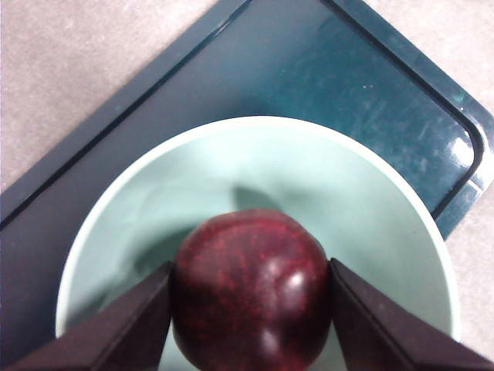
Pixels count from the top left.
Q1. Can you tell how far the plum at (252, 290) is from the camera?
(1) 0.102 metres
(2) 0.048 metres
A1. 1

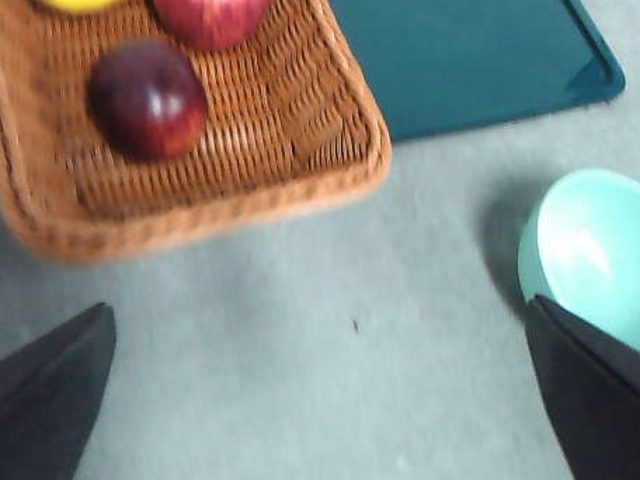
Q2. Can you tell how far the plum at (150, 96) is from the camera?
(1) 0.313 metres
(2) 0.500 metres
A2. 1

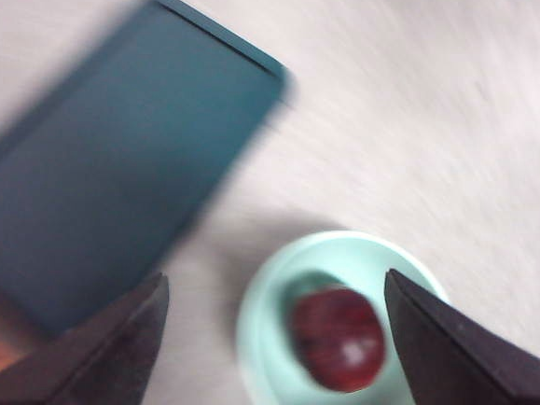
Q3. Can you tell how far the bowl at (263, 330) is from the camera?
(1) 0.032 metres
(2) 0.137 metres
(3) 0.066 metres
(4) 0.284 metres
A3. 4

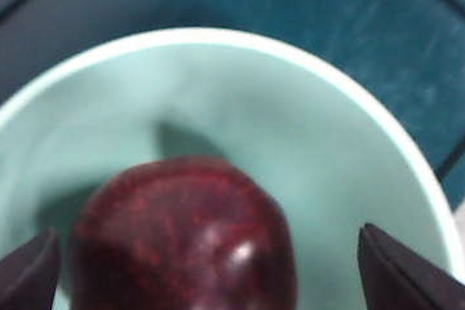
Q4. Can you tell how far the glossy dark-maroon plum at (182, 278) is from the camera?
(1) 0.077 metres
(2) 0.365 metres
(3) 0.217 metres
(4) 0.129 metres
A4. 4

